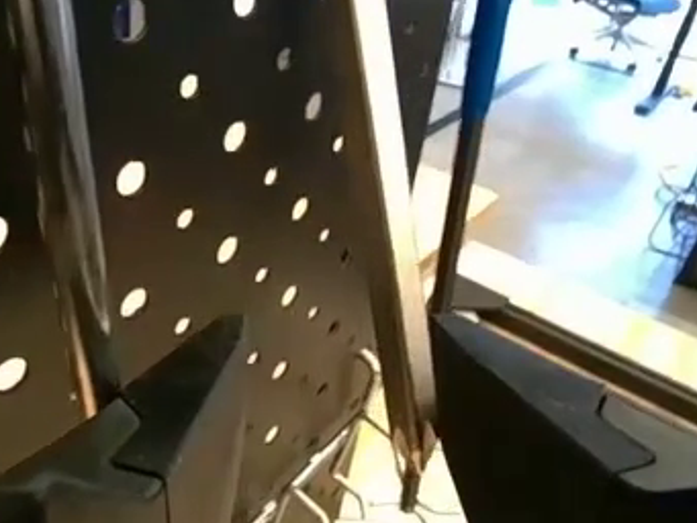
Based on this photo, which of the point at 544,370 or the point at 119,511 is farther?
the point at 544,370

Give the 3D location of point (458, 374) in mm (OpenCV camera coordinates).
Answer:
(14, 15, 91)

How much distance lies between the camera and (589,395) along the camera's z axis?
78 millimetres

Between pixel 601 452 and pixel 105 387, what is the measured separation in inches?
2.20

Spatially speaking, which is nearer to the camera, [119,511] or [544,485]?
[119,511]

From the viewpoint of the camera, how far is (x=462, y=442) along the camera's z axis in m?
0.090

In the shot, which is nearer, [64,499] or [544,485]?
[64,499]

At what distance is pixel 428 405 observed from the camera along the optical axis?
99mm

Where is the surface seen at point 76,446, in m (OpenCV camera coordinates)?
(-0.026, 0.018, 0.062)

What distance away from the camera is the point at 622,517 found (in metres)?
0.058

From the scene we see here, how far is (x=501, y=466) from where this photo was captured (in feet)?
0.259

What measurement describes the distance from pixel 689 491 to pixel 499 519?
3.2 centimetres

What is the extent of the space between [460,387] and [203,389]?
34mm

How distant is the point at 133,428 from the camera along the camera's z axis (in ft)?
0.216

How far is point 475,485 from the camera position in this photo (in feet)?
0.284

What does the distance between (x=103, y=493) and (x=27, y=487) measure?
1.0 cm

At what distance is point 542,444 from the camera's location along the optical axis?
7.1cm
